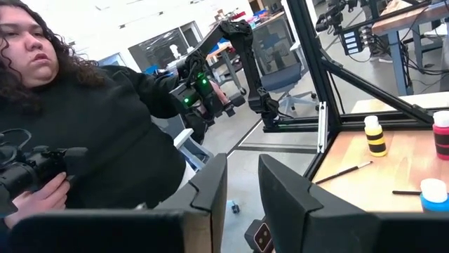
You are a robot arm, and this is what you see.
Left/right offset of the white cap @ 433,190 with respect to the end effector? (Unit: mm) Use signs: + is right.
287
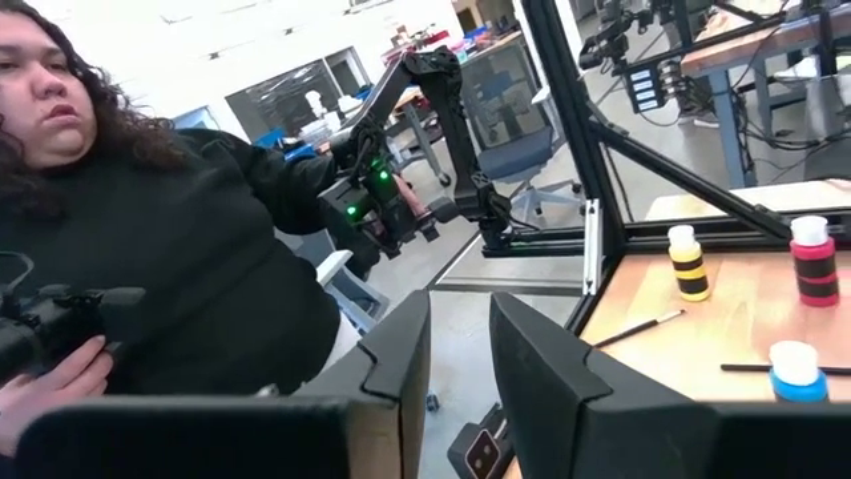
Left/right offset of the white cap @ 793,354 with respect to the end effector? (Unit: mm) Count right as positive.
275
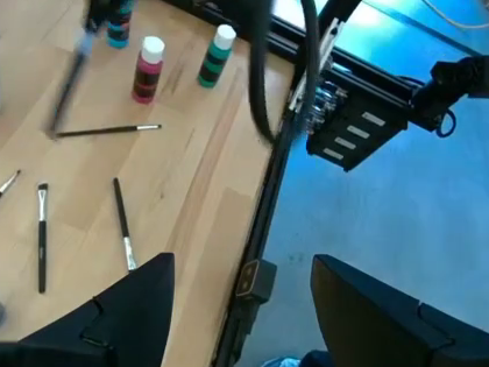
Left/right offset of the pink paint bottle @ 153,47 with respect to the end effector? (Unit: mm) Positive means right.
-80
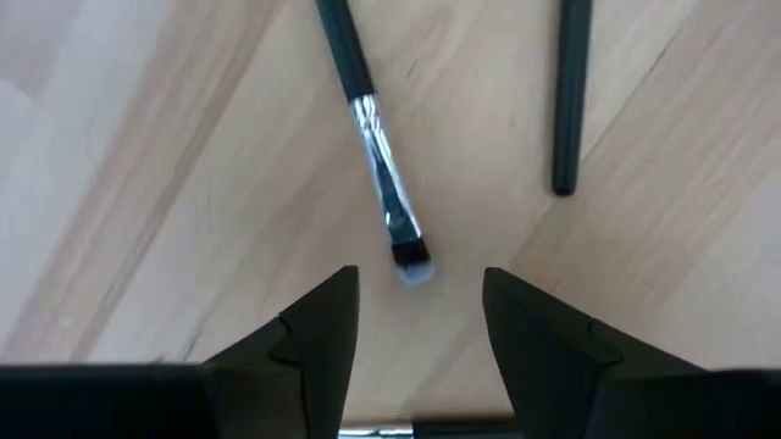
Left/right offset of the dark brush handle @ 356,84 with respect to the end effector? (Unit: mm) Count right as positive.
-19
